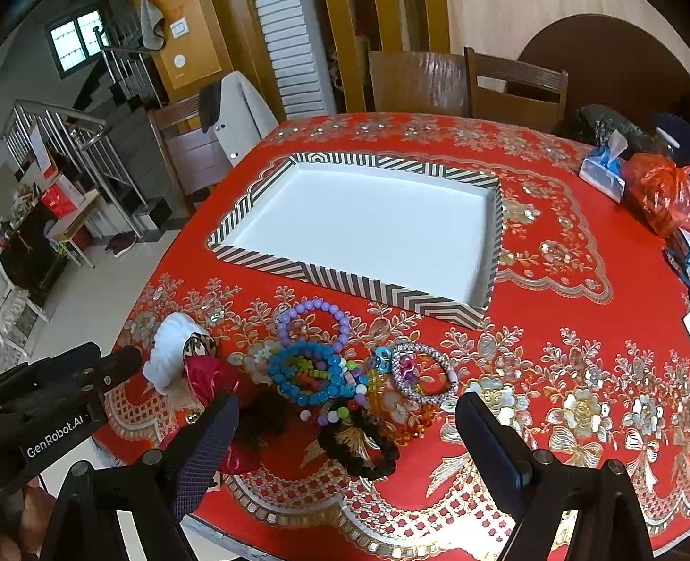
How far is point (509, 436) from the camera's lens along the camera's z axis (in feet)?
0.239

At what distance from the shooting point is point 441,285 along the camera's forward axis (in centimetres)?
28.8

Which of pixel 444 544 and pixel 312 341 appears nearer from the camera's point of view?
pixel 444 544

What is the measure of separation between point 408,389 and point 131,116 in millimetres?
3586

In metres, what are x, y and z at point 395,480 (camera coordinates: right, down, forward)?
(0.040, 0.151, 0.182)

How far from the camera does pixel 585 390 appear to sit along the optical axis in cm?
19.3

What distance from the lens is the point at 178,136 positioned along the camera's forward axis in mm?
874

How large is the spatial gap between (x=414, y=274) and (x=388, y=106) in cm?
95.7

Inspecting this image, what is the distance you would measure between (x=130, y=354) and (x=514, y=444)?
0.200m

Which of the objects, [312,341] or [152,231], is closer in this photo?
[312,341]

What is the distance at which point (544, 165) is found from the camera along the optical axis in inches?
17.37

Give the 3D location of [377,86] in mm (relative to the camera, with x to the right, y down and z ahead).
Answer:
(123, -746, 929)

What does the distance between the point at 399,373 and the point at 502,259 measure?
0.191 m

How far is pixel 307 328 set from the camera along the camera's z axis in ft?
0.922

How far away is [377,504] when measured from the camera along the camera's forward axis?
6.73 inches

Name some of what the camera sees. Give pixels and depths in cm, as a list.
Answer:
- tray [264,260]: 31.2 cm

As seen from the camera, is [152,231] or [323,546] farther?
[152,231]

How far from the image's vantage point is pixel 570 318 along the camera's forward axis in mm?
243
